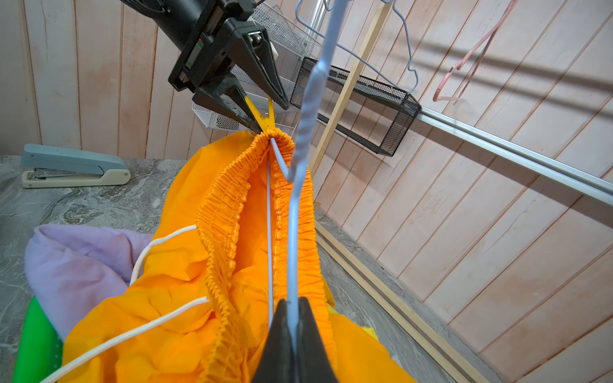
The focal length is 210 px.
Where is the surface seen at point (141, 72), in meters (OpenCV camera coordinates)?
(-0.379, -0.270, 0.532)

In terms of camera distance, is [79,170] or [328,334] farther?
[79,170]

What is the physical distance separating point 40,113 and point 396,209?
2.888 feet

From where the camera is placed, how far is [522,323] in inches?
17.80

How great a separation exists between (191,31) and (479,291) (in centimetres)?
70.9

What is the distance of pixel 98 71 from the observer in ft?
1.588

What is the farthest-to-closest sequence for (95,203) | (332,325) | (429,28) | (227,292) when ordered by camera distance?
(429,28) → (95,203) → (332,325) → (227,292)

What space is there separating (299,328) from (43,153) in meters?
0.536

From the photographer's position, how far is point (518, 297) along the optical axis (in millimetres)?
458

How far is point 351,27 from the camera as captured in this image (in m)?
0.678

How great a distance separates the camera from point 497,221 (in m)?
0.477

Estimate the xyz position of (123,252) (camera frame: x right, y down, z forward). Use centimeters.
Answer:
(-19.3, 6.7, 24.1)

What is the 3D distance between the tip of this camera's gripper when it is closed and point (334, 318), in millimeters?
154

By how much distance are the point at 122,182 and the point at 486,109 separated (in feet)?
2.688

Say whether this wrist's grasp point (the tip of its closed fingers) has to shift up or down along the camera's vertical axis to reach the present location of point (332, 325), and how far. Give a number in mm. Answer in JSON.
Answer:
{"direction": "down", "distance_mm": 76}

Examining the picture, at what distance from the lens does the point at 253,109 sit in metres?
0.252

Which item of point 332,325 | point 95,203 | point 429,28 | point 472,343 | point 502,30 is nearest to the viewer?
point 332,325

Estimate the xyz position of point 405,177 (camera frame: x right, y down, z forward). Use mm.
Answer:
(312, -29, 597)

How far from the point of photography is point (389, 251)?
2.071 feet

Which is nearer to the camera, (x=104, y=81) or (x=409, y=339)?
(x=409, y=339)

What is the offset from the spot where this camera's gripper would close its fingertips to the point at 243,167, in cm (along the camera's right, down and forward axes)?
(-4.1, -6.7, 7.5)

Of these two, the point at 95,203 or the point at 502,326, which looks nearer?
the point at 95,203

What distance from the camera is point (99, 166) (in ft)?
1.409

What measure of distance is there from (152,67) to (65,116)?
0.218 m

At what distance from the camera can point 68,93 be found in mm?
472

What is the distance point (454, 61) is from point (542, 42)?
0.140 m

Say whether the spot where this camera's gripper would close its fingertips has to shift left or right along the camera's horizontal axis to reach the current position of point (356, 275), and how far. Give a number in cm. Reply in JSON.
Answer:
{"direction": "right", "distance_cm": 14.9}
